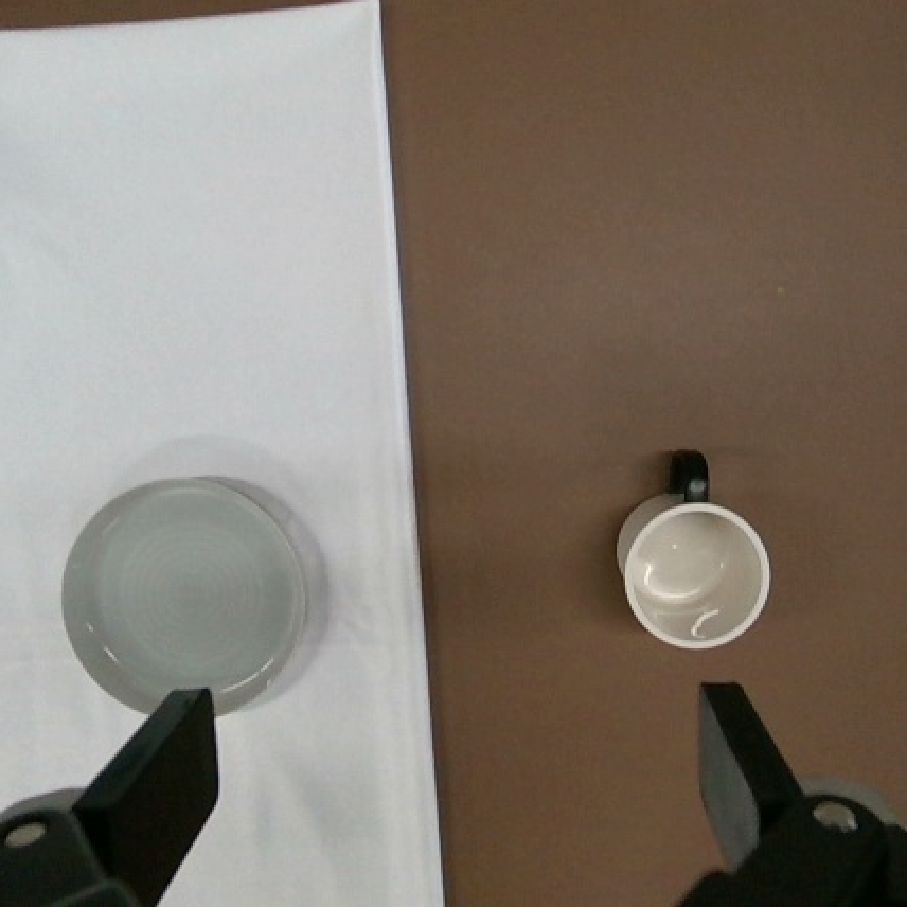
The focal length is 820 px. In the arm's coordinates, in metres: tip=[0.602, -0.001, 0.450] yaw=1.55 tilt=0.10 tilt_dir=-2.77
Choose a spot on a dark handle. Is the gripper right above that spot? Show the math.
Dark handle: pixel (687, 463)
Going straight down, the gripper lands at: (514, 464)
Offset right in the picture ≈ 0.125 m
Offset up in the picture ≈ 0.003 m
Picture right, in the arm's axes = (cos(yaw), sin(yaw)) = (cos(1.55), sin(1.55)) = (0.021, 1.000)
Picture up, in the arm's axes = (-sin(yaw), cos(yaw)) = (-1.000, 0.021)
Move = offset right × picture right + offset up × picture up = 0.125 × (0.021, 1.000) + 0.003 × (-1.000, 0.021) = (0.000, 0.125) m
New position = tip + move = (0.602, -0.001) + (0.000, 0.125) = (0.602, 0.124) m
Length of the move = √(0.000² + 0.125²) = 0.125 m
Lined up (within 0.02 m)? 0.125 ≥ 0.02, so no
